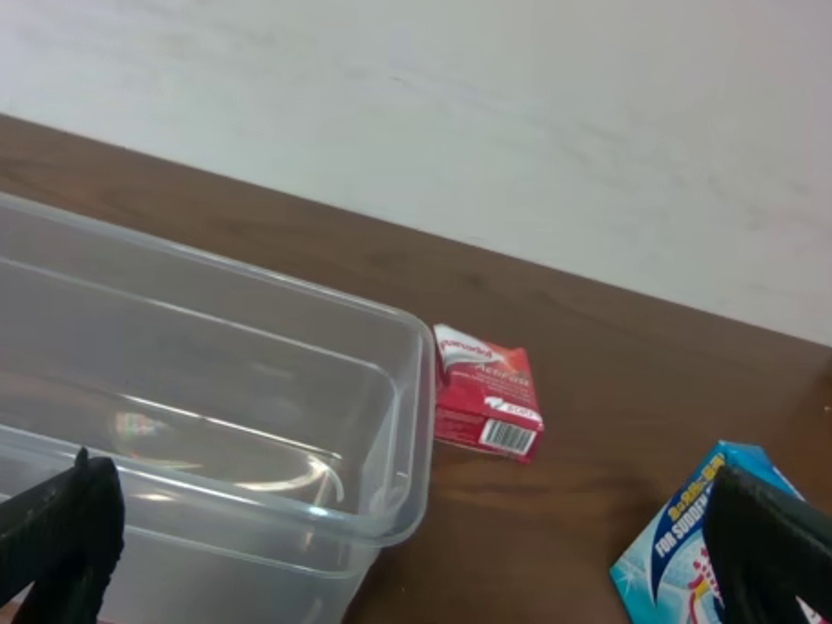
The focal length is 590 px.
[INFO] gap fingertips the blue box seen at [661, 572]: 235 millimetres
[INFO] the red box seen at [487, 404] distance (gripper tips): 267 millimetres
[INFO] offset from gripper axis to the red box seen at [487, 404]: 44 millimetres to the right / 137 millimetres down
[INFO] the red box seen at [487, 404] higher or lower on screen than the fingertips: higher
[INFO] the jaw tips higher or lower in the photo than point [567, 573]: higher
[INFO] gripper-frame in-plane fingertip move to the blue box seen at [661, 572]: 116 millimetres to the right / 161 millimetres down
